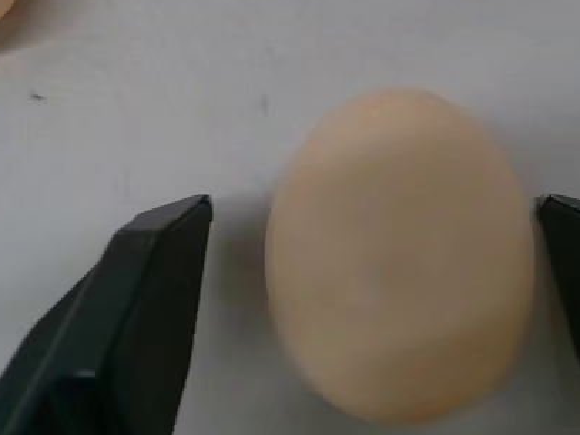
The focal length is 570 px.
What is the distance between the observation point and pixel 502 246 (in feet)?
0.251

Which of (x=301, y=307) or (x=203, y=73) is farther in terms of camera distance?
(x=203, y=73)

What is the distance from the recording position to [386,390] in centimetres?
7.7

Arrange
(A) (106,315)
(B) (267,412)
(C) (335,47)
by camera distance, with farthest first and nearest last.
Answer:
(C) (335,47) > (B) (267,412) > (A) (106,315)

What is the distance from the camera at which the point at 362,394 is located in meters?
0.077

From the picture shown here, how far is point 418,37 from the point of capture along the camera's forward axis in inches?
4.27

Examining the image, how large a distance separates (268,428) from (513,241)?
0.151ft

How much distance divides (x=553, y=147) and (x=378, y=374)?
54mm

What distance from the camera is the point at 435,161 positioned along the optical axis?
0.258 ft

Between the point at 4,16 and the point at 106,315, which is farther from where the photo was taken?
the point at 4,16

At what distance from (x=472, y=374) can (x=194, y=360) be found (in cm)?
4.4

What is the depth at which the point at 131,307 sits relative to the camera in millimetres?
68

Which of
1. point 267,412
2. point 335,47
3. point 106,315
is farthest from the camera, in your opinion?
point 335,47

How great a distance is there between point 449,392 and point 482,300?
0.044ft

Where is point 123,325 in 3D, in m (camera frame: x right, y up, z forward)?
(-0.019, -0.012, 0.066)

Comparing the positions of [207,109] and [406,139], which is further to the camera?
[207,109]

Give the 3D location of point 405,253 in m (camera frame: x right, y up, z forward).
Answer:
(0.016, -0.005, 0.075)

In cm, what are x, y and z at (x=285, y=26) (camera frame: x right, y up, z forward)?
(-0.1, 3.9, 11.4)

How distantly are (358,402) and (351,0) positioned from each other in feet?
0.257

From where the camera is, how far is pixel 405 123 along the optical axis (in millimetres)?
82

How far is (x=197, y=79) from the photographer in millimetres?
114

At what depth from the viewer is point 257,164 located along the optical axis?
10.7 centimetres

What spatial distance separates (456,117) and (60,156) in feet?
0.252
